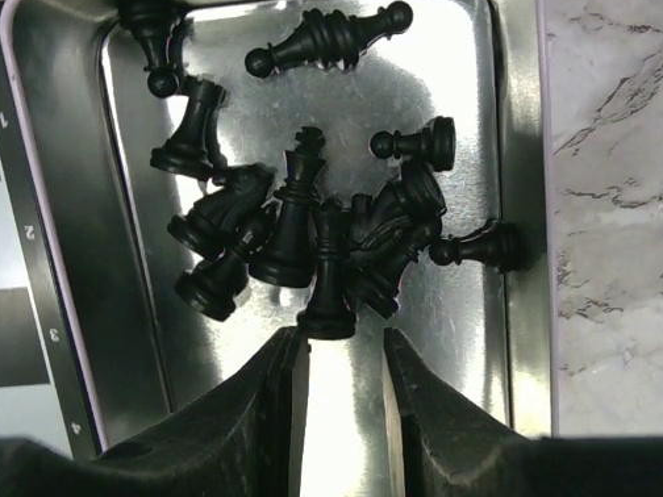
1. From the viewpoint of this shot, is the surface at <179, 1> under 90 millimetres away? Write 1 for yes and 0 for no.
0
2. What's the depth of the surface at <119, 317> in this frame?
166 millimetres
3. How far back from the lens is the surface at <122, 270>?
174 millimetres
